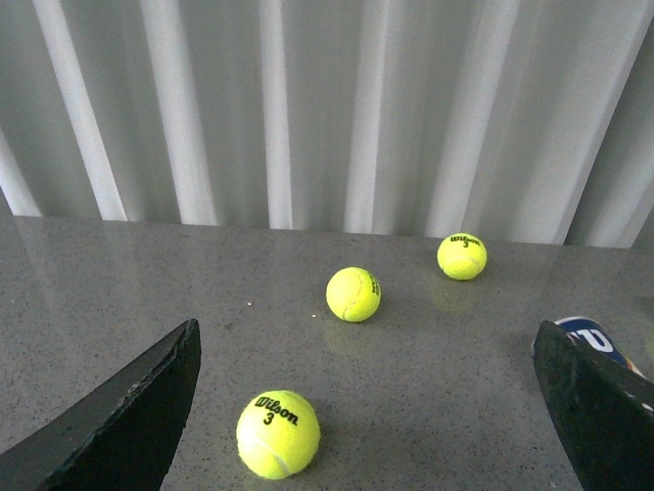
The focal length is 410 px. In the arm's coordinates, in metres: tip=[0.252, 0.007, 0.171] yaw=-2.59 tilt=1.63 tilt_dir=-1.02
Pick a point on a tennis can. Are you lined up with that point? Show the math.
Tennis can: at (595, 337)
Spot straight below the gripper: below the picture
Error right in the picture: about 0.259 m
Error up in the picture: about 0.232 m
Picture right, in the arm's axes = (cos(yaw), sin(yaw)) = (cos(-2.59), sin(-2.59)) = (-0.852, -0.524)
Picture up, in the arm's axes = (-sin(yaw), cos(yaw)) = (0.524, -0.852)
Move = error right * picture right + error up * picture up = 0.259 * (-0.852, -0.524) + 0.232 * (0.524, -0.852) = (-0.099, -0.333) m
New position = tip + move = (0.252, 0.007) + (-0.099, -0.333) = (0.153, -0.326) m
Length of the move = sqrt((-0.099)^2 + (-0.333)^2) = 0.347 m
Lined up (within 0.02 m)? 0.347 >= 0.02, so no
